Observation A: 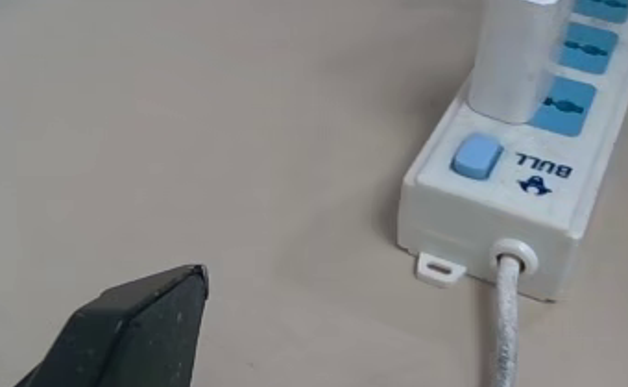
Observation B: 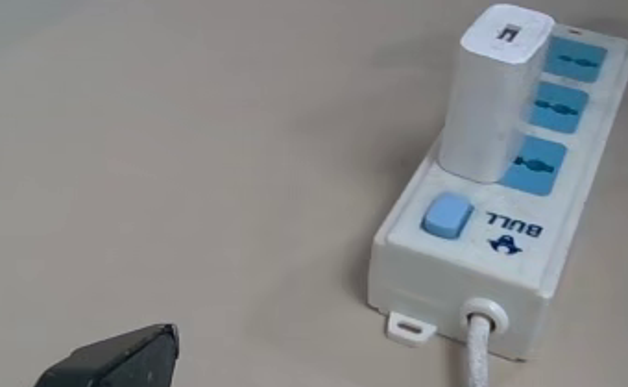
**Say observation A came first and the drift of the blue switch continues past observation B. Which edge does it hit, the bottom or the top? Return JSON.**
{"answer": "the bottom"}

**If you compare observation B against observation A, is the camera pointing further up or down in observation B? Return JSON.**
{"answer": "up"}

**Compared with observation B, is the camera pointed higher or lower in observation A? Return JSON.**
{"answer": "lower"}

